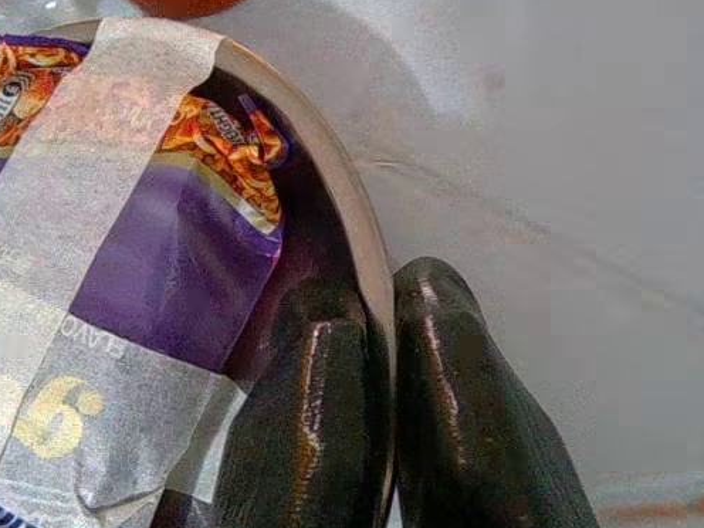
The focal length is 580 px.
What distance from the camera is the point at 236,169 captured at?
0.354 ft

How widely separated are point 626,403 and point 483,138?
0.058 metres

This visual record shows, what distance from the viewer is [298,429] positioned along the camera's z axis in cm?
6.3

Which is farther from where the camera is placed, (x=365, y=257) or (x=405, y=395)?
(x=365, y=257)

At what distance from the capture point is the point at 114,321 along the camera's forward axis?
97mm

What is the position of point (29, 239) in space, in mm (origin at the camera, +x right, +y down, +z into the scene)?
(-60, -5, 102)

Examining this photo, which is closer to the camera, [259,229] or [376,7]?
[259,229]

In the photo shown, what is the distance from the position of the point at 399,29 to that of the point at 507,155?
1.68 inches

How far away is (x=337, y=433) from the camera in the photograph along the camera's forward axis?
63mm

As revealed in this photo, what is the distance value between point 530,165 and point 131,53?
8.6 centimetres

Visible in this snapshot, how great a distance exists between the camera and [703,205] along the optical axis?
0.107 m

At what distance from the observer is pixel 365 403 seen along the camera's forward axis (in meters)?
0.070

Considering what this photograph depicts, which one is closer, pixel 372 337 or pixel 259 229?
pixel 372 337

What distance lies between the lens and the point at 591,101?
0.389 ft

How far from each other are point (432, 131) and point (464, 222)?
0.023 meters

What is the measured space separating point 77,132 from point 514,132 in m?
0.088

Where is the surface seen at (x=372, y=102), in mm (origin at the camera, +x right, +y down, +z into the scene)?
(5, -37, 133)

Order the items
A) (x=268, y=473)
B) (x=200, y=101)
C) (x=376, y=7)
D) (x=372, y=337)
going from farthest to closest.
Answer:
1. (x=376, y=7)
2. (x=200, y=101)
3. (x=372, y=337)
4. (x=268, y=473)

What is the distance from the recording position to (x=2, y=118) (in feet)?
0.374

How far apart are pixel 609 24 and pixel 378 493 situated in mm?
106

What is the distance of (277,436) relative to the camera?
0.206 feet

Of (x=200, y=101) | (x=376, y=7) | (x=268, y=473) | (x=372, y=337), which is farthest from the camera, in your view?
(x=376, y=7)

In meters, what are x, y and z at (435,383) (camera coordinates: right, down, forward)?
(0.010, 0.014, 0.068)
